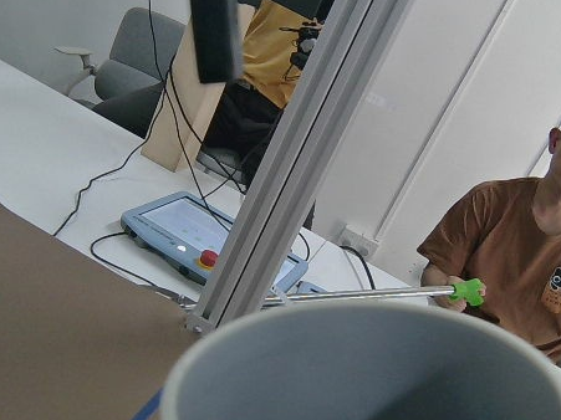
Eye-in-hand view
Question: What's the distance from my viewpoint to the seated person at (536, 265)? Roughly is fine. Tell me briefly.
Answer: Close to 148 centimeters.

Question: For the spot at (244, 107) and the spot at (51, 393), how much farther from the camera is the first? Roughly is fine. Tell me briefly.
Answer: 111 centimeters, approximately.

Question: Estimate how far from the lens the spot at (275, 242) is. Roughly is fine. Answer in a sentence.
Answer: I'd estimate 58 centimeters.

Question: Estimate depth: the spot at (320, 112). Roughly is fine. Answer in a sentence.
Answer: The camera is 54 centimeters from the spot at (320, 112).

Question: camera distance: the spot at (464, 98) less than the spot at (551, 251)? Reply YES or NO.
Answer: NO

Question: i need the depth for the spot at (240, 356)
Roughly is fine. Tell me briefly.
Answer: 14 centimeters.

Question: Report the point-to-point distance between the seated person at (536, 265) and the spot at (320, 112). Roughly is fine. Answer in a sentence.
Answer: It's about 116 centimeters.

